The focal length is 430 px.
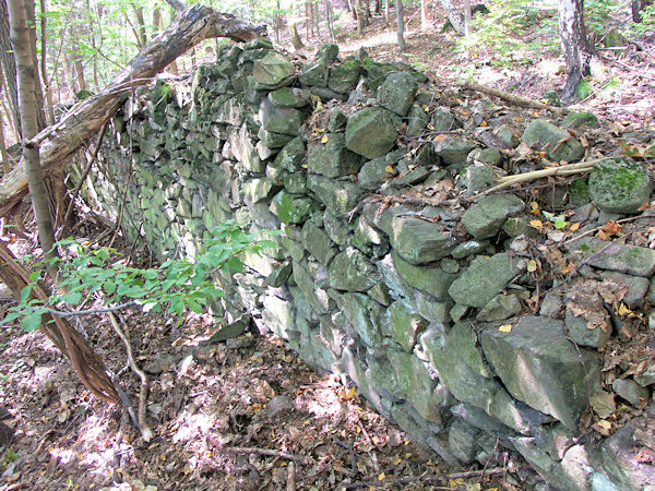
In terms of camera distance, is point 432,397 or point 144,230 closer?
point 432,397

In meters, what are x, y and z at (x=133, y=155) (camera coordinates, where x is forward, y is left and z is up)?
(5.64, 2.55, 1.19)

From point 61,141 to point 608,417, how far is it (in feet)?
16.7

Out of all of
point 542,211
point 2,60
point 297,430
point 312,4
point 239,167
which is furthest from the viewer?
point 312,4

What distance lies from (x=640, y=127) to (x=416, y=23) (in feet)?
45.5

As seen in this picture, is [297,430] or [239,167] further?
[239,167]

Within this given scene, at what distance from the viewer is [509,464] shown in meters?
1.95

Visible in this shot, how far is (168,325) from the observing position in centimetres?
453

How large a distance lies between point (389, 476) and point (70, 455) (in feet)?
8.00

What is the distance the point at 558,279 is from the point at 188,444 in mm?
2581

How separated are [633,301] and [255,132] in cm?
260

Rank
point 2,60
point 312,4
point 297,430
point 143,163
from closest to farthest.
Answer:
1. point 297,430
2. point 2,60
3. point 143,163
4. point 312,4

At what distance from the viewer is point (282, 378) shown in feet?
10.9

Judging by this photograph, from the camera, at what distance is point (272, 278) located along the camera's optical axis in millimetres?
3475

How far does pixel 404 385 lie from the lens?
2.43 m

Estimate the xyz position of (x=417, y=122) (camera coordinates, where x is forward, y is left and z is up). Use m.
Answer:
(2.49, -0.52, 0.71)

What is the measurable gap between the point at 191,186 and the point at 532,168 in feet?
11.5

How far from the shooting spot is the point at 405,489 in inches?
87.7

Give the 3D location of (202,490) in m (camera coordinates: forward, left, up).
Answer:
(2.61, 0.76, -1.50)

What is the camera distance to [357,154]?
2654 mm

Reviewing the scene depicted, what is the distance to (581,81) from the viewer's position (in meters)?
4.75

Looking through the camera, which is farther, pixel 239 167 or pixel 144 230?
pixel 144 230

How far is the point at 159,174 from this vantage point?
520 centimetres
